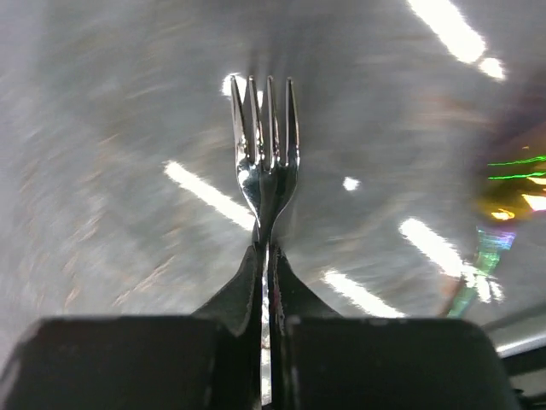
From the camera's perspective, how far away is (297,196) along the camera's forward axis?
132mm

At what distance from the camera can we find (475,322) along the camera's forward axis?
16.4cm

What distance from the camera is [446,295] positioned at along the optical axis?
0.15 m

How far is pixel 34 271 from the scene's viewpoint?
0.20 m

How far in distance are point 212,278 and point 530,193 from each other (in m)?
0.14

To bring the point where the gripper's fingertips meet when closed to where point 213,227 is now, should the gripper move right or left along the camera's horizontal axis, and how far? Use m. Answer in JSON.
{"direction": "left", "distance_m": 0.024}

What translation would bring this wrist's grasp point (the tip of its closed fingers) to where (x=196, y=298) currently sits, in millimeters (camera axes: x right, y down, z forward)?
(-40, 31, 38)

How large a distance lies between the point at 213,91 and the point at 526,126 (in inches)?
3.90

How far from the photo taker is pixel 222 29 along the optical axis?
0.10 meters

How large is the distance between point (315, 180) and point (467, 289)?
90 millimetres

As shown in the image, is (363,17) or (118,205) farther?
(118,205)

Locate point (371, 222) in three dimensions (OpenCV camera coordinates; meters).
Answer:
(0.040, 0.007, 0.135)

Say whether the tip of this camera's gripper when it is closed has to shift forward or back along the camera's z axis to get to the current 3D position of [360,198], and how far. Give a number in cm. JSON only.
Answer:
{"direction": "back", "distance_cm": 2.1}

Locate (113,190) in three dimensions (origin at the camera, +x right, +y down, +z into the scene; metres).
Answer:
(-0.069, -0.007, 0.144)

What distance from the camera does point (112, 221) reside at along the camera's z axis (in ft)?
0.52

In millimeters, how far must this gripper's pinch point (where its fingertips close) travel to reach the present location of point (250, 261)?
29

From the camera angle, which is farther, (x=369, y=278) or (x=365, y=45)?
(x=369, y=278)

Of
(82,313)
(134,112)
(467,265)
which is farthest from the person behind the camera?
(82,313)

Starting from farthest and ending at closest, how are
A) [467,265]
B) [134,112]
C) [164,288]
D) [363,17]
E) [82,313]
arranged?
[82,313] > [164,288] > [467,265] > [134,112] > [363,17]

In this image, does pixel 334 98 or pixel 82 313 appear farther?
pixel 82 313

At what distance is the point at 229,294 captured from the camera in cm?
9.1

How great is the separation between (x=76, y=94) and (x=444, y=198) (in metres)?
0.14

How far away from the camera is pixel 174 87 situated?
0.366ft

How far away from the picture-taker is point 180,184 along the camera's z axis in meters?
0.14

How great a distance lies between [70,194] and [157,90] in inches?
2.88

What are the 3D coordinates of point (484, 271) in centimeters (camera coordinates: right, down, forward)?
(9.1, 2.8, 14.2)
